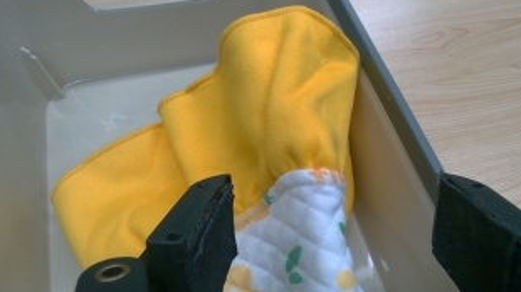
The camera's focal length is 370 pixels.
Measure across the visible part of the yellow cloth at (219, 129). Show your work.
Actual span ≈ 13.7 cm
Edge pixels: (90, 158), (352, 100)
Span in pixels = √((352 − 90)² + (158 − 100)²) = 268 px
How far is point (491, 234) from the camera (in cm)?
7.6
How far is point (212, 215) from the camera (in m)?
0.08
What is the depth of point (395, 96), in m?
0.17
